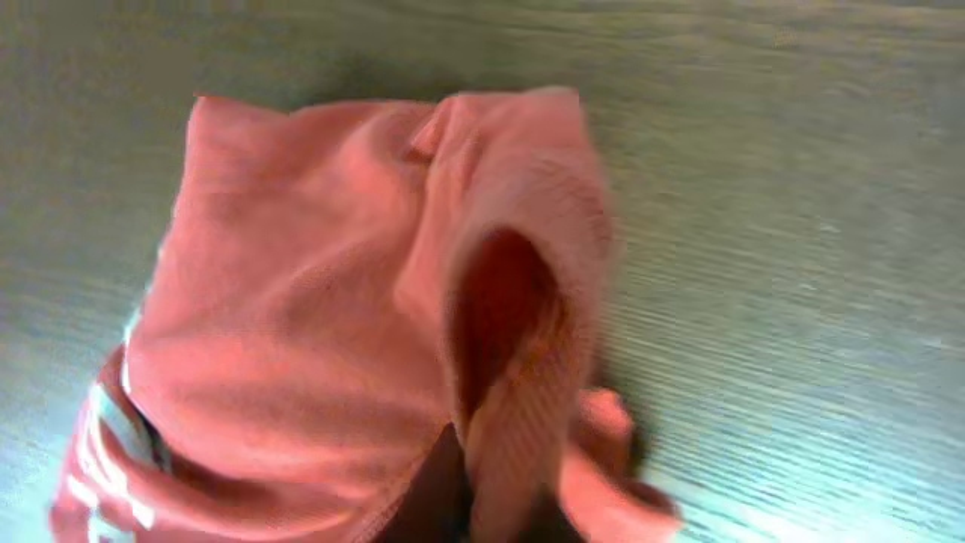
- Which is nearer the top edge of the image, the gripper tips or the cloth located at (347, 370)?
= the cloth located at (347, 370)
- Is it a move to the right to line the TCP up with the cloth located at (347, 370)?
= no
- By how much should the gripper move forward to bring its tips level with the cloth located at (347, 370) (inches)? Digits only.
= 1.1
